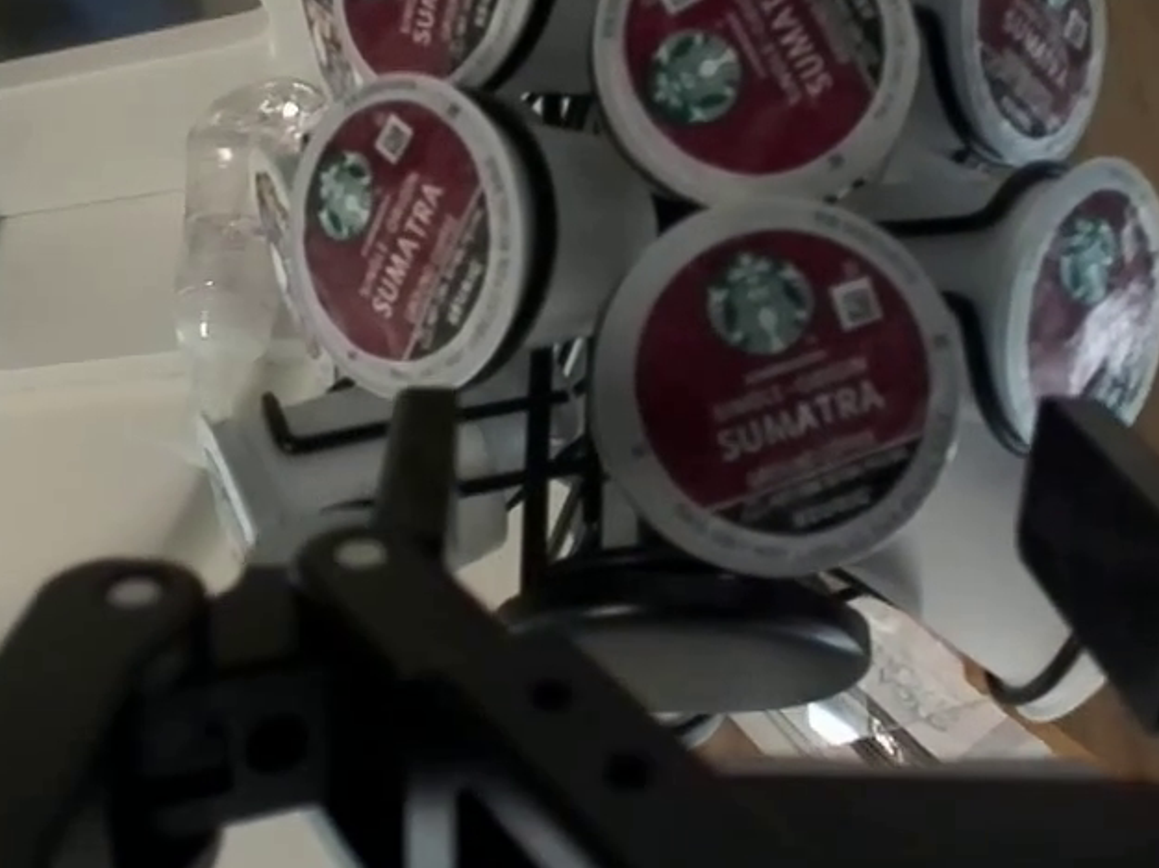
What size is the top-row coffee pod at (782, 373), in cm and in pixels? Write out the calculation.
Actual span ≈ 4.9 cm
Edges: (698, 556), (854, 218)
Apparent span = sqrt((854 - 698)^2 + (556 - 218)^2) = 372 px
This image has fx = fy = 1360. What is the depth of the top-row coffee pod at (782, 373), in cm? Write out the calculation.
Distance = focal length * actual span / apparent span = 1360 * 4.9 / 372 = 17.9 cm
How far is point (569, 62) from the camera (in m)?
0.245
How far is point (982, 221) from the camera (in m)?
0.209
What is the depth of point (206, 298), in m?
0.636
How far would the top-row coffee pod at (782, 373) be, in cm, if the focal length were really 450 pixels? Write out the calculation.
Distance = focal length * actual span / apparent span = 450 * 4.9 / 372 = 5.9 cm
